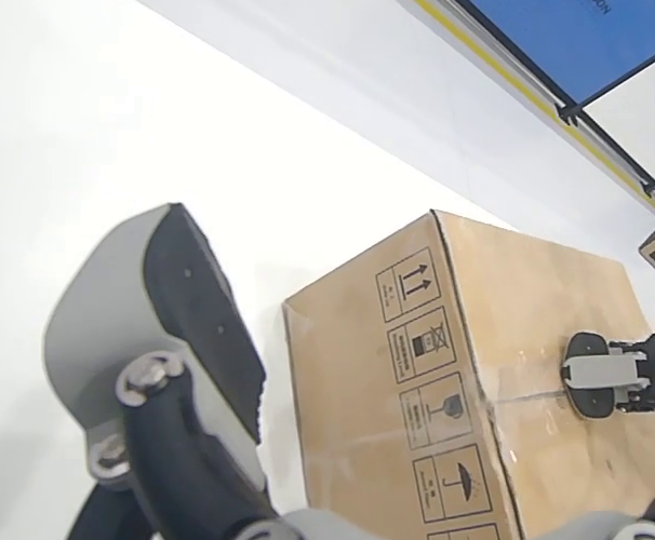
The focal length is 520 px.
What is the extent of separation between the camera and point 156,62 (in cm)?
43.9

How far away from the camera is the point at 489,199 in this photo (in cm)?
201.5

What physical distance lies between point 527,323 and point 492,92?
8.011 ft

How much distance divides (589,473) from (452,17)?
2.653 meters

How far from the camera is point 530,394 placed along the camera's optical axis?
0.294 m

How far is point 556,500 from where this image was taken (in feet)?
0.898

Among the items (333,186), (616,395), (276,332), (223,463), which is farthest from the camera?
(333,186)

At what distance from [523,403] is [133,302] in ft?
0.827

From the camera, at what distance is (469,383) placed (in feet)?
0.901

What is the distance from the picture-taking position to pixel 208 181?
425 mm

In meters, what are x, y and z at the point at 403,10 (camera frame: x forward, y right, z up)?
(2.169, 0.316, 1.146)

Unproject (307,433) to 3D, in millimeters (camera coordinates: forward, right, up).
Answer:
(376, -12, -111)

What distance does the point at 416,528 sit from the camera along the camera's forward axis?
0.291 m

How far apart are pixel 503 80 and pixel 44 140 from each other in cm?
270.4

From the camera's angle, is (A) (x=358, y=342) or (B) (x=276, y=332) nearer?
(A) (x=358, y=342)

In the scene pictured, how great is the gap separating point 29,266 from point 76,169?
73 mm

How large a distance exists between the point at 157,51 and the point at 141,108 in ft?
0.211

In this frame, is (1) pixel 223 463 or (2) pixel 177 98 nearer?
(1) pixel 223 463

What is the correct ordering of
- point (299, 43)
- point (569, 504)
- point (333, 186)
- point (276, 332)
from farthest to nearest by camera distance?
point (299, 43), point (333, 186), point (276, 332), point (569, 504)

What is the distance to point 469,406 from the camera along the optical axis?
10.79 inches

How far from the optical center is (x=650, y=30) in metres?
2.419

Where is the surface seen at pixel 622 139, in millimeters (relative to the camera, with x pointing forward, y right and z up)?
(3206, 2028, 898)

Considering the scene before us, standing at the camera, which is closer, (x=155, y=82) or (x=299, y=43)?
(x=155, y=82)
